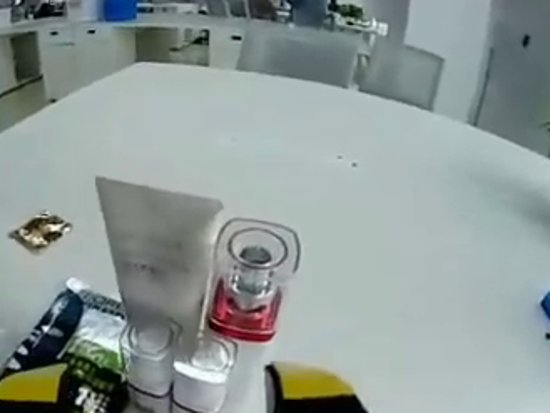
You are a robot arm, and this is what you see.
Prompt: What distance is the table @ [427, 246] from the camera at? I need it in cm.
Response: Maybe 46.6cm.

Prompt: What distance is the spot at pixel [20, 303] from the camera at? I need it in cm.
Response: 26.9cm, roughly.

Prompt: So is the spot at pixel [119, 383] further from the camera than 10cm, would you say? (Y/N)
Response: Y

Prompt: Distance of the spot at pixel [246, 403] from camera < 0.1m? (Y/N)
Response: N

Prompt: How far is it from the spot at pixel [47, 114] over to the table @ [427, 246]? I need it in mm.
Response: Looks like 797mm.

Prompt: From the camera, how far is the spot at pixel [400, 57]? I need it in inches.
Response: Approximately 69.8in.

